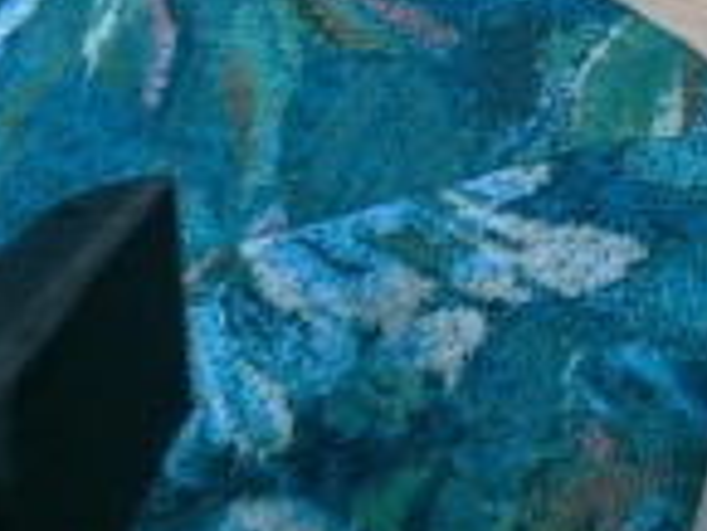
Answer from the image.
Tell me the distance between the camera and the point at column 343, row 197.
Roughly 12.4 centimeters.
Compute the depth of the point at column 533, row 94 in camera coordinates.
Roughly 11.6 centimeters.
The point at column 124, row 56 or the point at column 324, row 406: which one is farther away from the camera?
The point at column 124, row 56.
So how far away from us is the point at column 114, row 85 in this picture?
Roughly 14.7 centimeters.
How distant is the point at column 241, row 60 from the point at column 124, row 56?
Roughly 2.1 centimeters.
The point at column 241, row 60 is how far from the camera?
Roughly 13.3 centimeters.
